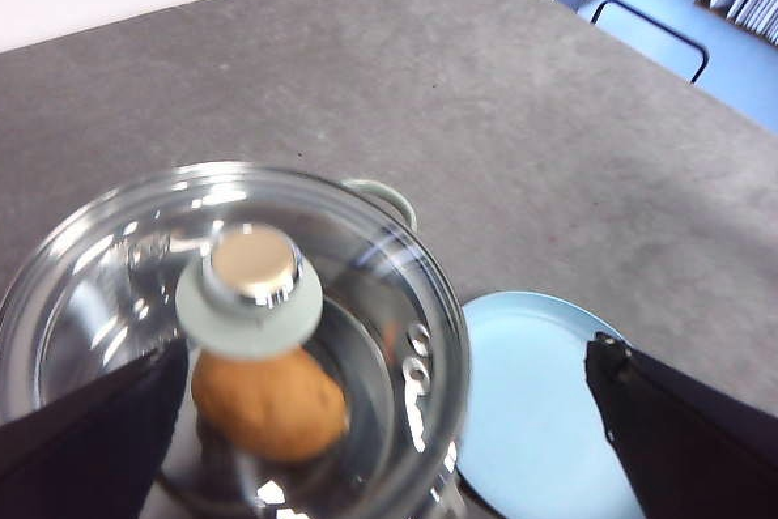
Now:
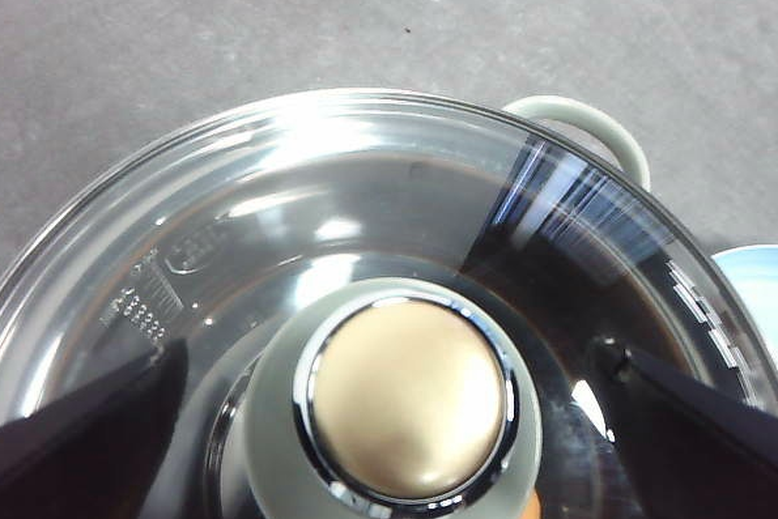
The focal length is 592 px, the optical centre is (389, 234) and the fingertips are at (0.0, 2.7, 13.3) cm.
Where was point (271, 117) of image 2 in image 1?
[202, 176]
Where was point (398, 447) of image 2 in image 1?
[244, 274]
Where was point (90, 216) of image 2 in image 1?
[90, 220]
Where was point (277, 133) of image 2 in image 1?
[204, 186]
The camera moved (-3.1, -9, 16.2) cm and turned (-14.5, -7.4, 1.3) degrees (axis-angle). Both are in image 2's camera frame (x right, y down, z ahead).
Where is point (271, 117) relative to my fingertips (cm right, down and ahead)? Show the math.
In image 1: (202, 176)
Lens distortion: small
Without the rotation = (202, 176) rotated by (14.5, 7.4, -1.3) degrees = (272, 25)
Parallax in y = 25 - 117 = -92 px
Pixels from centre = 25 - 234 = -209 px
Depth = (focal length * move down - pixels from centre * move ahead) / parallax = (592 * (-9) - (-209) * 16.2) / (-92) = (-5328 - (-3385.8)) / (-92) = -1942.2 / (-92) = 21.1 cm
Right of the camera = (x - centre x) * depth / focal length = (271 - 389) * 21.1 / 592 = -4.2 cm
Down from the camera = (y - centre y) * depth / focal length = (117 - 234) * 21.1 / 592 = -4.2 cm
Offset = (right, down, depth) - fingertips = (-4.2, -4.2, 21.1) - (0.0, 2.7, 13.3) = (-4.2, -6.9, 7.8) cm
If I closed now, would that point be between the fingertips? no
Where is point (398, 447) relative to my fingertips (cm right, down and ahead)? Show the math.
In image 1: (244, 274)
Lens distortion: small
Without the rotation = (244, 274) rotated by (14.5, 7.4, -1.3) degrees = (321, 126)
Parallax in y = 126 - 447 = -321 px
Pixels from centre = 126 - 234 = -108 px
Depth = (focal length * move down - pixels from centre * move ahead) / parallax = (592 * (-9) - (-108) * 16.2) / (-321) = (-5328 - (-1749.6)) / (-321) = -3578.4 / (-321) = 11.1 cm
Right of the camera = (x - centre x) * depth / focal length = (398 - 389) * 11.1 / 592 = 0.2 cm
Down from the camera = (y - centre y) * depth / focal length = (447 - 234) * 11.1 / 592 = 4.0 cm
Offset = (right, down, depth) - fingertips = (0.2, 4.0, 11.1) - (0.0, 2.7, 13.3) = (0.2, 1.3, -2.2) cm
If I closed now, would that point be between the fingertips? yes
